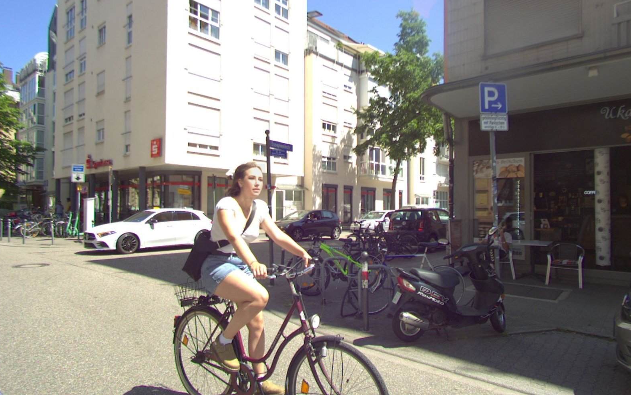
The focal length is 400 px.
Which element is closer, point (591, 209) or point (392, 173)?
point (591, 209)

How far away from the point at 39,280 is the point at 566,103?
9377 mm

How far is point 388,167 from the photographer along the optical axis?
34226 millimetres

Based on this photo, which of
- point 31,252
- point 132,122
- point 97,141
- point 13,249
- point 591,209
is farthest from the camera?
point 97,141

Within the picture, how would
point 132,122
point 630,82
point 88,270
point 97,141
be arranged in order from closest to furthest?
point 630,82, point 88,270, point 132,122, point 97,141

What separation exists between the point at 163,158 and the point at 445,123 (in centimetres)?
1715

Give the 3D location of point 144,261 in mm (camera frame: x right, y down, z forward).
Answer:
(-4619, 1680, 10717)

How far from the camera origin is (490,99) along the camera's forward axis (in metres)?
7.91

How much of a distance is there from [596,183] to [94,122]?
80.2 feet

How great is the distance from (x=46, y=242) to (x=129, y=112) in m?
7.59

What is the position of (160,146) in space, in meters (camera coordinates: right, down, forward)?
(-7.00, -2.22, 17.95)

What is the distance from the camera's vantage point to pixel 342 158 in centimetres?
3050

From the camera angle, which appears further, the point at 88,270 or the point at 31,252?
the point at 31,252

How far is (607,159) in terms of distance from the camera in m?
11.6

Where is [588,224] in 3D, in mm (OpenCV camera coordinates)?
(7123, 675, 10547)

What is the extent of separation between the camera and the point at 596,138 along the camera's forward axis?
7575 mm

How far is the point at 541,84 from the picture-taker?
535cm

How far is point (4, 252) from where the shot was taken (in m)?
13.0

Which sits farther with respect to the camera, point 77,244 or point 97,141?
point 97,141

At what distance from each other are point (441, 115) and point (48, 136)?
37.9m

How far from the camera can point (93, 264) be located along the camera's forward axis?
33.2 ft

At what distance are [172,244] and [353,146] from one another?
20.7 metres

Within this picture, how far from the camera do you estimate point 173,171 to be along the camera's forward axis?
70.1ft
